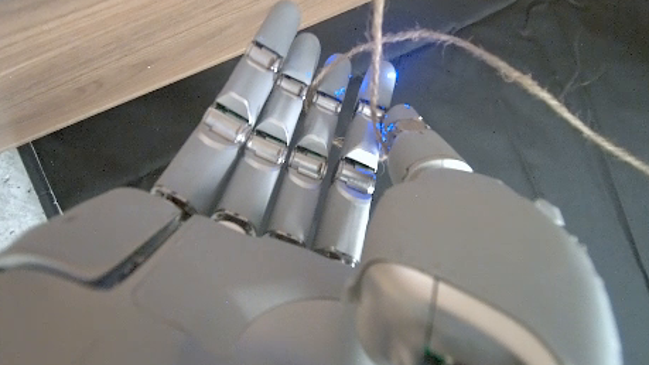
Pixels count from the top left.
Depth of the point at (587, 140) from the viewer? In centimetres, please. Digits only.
43.9
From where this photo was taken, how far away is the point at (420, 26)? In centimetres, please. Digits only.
43.4
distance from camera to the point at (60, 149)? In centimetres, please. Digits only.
47.0
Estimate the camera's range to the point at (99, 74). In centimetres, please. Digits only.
33.8
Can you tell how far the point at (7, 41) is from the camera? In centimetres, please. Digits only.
23.4
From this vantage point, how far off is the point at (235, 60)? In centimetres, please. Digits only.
44.3
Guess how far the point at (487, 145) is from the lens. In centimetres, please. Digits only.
44.6
